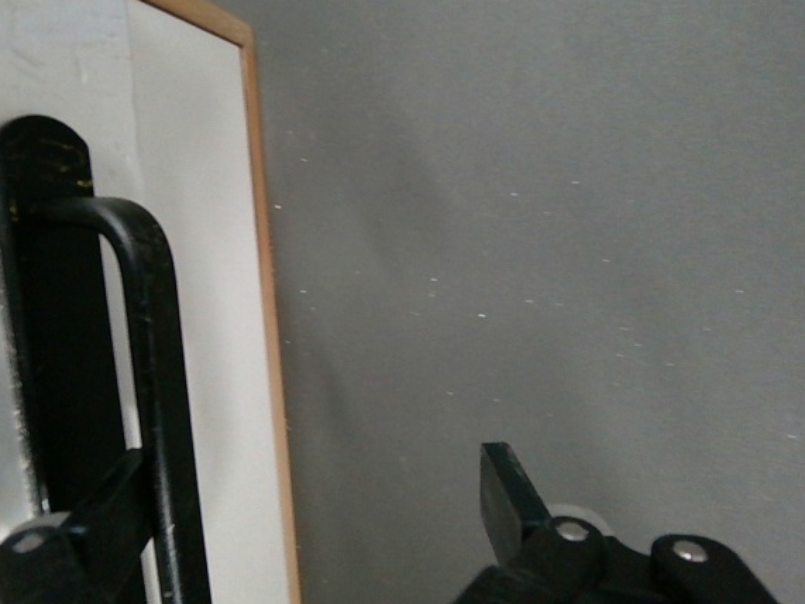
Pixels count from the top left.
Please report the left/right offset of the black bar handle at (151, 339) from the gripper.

3.7 cm to the left

